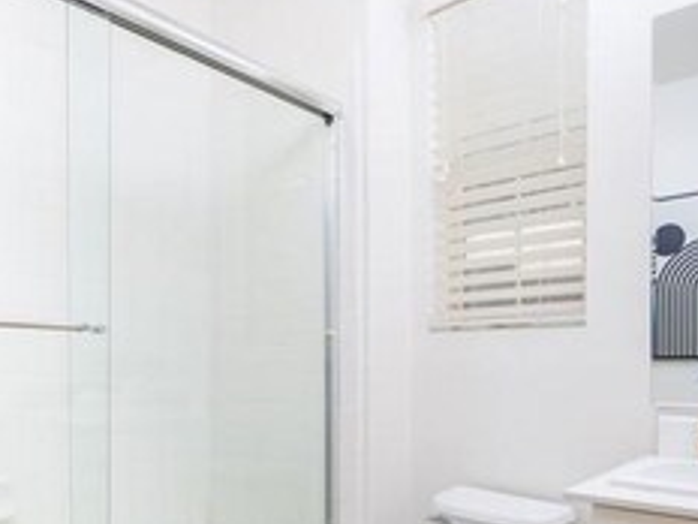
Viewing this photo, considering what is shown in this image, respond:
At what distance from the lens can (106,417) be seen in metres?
2.04

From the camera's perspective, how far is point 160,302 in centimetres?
216

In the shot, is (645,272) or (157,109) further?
(157,109)

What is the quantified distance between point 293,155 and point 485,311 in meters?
0.82

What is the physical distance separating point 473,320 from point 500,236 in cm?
26

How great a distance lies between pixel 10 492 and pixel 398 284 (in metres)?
1.32

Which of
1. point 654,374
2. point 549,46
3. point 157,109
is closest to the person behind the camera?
point 654,374

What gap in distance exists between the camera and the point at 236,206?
91.4 inches

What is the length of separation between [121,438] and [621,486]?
5.18ft

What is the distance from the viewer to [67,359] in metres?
2.09

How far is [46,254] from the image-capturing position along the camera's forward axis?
2.21 m

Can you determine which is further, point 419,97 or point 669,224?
point 419,97

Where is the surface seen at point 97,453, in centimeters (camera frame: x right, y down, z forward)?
(-73, 61, 204)

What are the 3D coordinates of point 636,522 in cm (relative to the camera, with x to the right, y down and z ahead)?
(50, 45, 95)

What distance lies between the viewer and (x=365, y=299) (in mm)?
1979

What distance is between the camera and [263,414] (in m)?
2.14

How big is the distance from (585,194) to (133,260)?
1.38 meters

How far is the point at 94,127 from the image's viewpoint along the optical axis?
213 centimetres

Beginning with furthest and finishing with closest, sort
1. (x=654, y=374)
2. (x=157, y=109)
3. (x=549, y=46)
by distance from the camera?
1. (x=157, y=109)
2. (x=549, y=46)
3. (x=654, y=374)

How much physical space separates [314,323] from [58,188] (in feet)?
2.85

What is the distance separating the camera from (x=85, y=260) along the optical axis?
6.90 feet

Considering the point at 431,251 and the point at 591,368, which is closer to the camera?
the point at 591,368

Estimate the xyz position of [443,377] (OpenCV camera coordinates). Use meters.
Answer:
(0.32, 0.38, 1.92)
